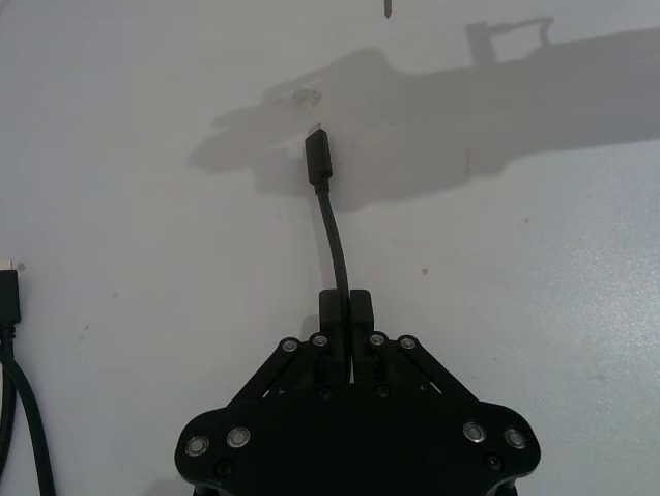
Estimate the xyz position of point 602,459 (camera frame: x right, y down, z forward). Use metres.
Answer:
(0.098, 0.076, 0.145)

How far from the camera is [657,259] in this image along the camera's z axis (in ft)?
0.57

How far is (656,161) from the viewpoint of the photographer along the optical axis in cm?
19.3

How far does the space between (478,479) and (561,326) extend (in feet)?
0.34

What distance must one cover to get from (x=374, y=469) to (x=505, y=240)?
130mm

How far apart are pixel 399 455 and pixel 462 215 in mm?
127

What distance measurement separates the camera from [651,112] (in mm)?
203

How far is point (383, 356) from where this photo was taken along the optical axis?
14.4 centimetres

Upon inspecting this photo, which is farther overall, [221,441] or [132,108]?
[132,108]

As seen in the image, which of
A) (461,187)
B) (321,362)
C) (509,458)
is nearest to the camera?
(509,458)

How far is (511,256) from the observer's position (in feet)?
0.60

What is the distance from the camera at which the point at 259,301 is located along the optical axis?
187 millimetres

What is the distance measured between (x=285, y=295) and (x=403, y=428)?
3.80 inches

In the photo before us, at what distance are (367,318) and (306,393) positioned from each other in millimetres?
52

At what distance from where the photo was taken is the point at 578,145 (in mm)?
201

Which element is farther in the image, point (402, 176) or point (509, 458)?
point (402, 176)

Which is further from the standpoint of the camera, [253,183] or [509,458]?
[253,183]

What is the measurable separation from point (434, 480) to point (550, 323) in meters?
0.11

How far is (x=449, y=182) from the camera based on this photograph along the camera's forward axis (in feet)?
0.67

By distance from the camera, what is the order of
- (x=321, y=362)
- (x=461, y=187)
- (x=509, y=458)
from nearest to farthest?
(x=509, y=458) → (x=321, y=362) → (x=461, y=187)

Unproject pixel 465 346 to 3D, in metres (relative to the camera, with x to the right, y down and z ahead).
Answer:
(0.056, 0.040, 0.166)

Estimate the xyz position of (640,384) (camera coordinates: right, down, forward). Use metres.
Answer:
(0.120, 0.053, 0.155)

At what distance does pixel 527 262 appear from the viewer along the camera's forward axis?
182 mm
